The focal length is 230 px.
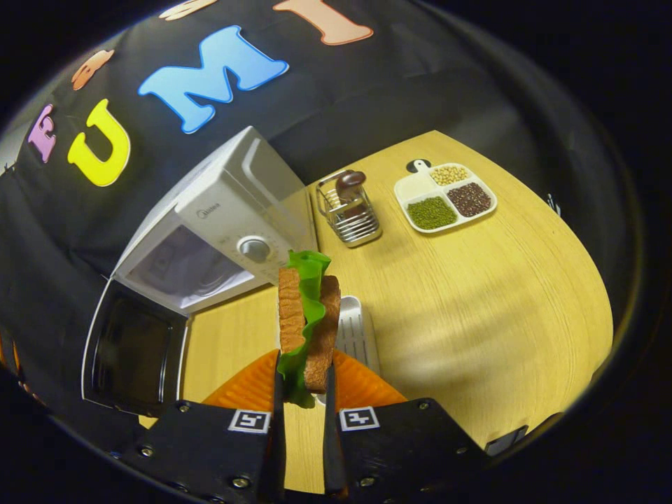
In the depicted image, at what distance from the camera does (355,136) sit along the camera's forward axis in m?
0.520

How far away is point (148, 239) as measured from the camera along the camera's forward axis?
270 millimetres

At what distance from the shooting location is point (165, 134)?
15.96 inches

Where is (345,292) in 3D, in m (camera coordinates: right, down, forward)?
(0.015, 0.070, 0.340)

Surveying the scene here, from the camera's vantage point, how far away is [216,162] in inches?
10.24

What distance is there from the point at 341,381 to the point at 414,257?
0.256 meters

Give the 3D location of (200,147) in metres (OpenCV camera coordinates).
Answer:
(-0.358, -0.335, 0.471)

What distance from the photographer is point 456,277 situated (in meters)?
0.267

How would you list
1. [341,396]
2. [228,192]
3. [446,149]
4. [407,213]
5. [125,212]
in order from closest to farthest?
[341,396], [228,192], [407,213], [446,149], [125,212]

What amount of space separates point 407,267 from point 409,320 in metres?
0.089

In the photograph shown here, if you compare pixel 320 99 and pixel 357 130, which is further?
pixel 357 130

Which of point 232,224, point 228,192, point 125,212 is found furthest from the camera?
point 125,212

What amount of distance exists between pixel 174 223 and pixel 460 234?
42.0 cm

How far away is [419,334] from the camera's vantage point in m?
0.246

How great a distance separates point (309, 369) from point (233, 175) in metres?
0.242

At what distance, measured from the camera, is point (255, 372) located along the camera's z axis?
0.318 feet

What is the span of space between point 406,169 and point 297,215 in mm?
267

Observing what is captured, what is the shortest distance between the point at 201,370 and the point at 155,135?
0.719m

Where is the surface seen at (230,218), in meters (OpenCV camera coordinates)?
(-0.124, -0.046, 0.245)

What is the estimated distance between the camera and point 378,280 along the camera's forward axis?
32.4cm

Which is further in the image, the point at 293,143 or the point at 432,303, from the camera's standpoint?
the point at 293,143

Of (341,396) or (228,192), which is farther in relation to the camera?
(228,192)

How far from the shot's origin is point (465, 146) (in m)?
0.392
